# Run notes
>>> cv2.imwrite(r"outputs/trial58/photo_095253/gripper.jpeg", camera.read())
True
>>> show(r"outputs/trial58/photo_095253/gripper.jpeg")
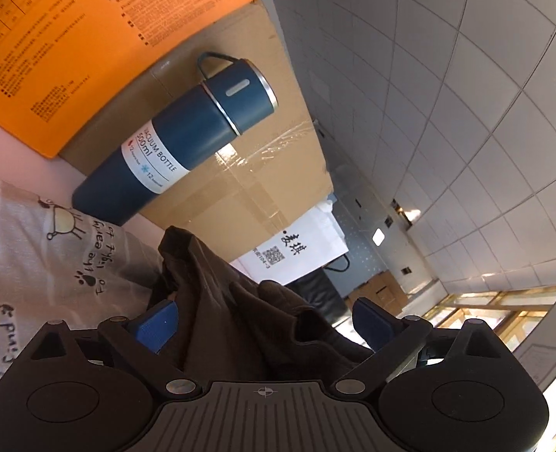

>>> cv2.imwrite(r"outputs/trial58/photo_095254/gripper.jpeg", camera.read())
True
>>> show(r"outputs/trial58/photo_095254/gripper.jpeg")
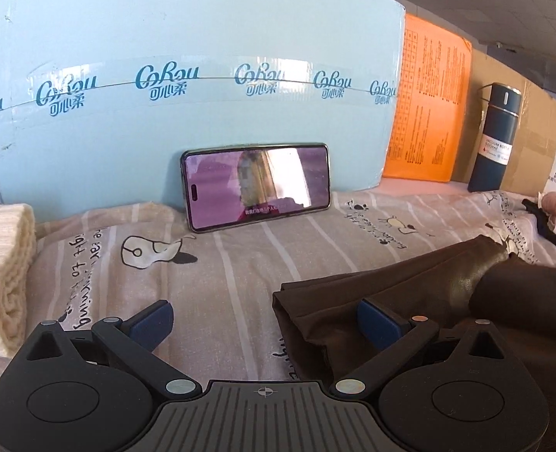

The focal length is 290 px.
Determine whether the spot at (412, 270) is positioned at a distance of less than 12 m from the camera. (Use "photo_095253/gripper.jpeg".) Yes
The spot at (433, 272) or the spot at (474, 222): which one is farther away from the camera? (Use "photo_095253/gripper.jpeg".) The spot at (433, 272)
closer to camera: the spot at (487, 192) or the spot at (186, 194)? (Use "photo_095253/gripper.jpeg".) The spot at (186, 194)
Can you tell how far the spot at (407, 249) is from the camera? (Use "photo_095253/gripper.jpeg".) 4.99 m
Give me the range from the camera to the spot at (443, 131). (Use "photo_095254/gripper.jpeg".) 0.44 m
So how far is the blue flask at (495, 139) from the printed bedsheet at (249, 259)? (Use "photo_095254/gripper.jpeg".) 0.48 m
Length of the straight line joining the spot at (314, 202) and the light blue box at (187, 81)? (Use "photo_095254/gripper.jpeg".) 0.18 m
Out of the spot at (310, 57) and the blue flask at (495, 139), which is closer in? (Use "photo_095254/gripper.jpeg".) The spot at (310, 57)
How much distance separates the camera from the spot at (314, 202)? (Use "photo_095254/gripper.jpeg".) 0.31 m
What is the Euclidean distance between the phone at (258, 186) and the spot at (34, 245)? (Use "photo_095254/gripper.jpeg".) 0.21 m
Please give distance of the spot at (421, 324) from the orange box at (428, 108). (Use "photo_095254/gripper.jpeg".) 0.45 m
